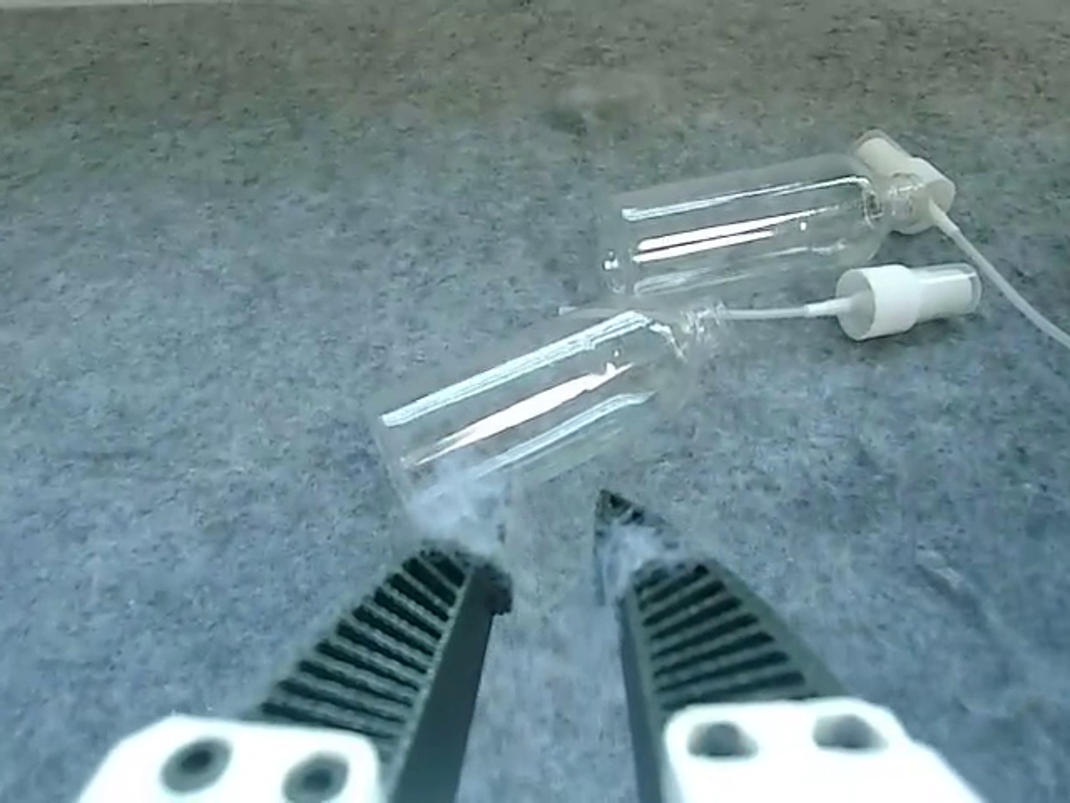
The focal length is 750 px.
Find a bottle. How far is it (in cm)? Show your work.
Location: (671, 255)
Endpoints: (601, 265), (947, 179)
Span in the image = sqrt((947 - 601)^2 + (265 - 179)^2) = 357 px
Actual span ≈ 12.7 cm
Distance = focal length * actual span / span in the image = 750 * 12.7 / 357 = 26.7 cm
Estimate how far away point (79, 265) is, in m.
0.297
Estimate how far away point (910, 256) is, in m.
0.279
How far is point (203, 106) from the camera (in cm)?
35.9
